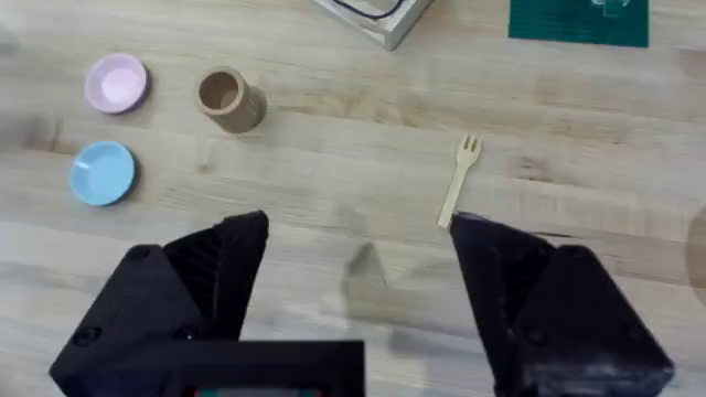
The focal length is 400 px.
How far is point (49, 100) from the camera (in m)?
0.517
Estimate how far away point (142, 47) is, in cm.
52.2
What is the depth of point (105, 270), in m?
0.468
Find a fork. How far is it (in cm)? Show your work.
Position in the image: (460, 175)
Endpoints: (438, 222), (475, 135)
Size in the image = sqrt((475 - 438)^2 + (222 - 135)^2) = 95 px
Real size ≈ 11.1 cm
Depth = focal length * real size / size in the image = 400 * 11.1 / 95 = 46.7 cm
